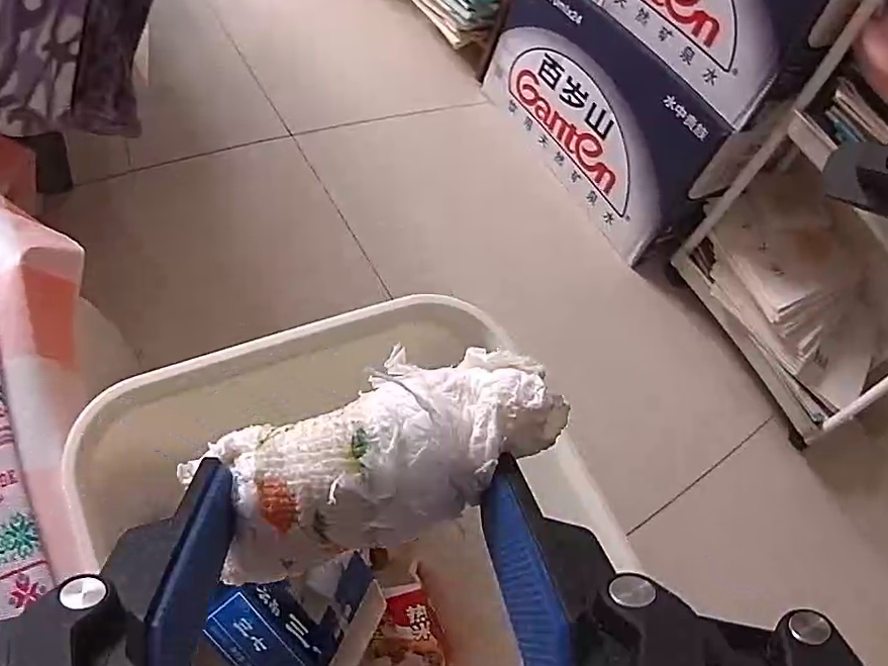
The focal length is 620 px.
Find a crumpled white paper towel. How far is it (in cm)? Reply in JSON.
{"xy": [391, 451], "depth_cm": 11.8}
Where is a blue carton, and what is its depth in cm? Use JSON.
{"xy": [270, 648], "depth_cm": 35.8}
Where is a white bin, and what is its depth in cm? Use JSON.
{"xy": [169, 400], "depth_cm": 26.7}
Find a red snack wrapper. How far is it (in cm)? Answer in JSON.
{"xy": [411, 638], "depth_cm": 40.8}
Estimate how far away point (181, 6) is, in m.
0.891
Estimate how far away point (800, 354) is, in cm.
59.2
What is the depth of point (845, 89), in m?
0.453
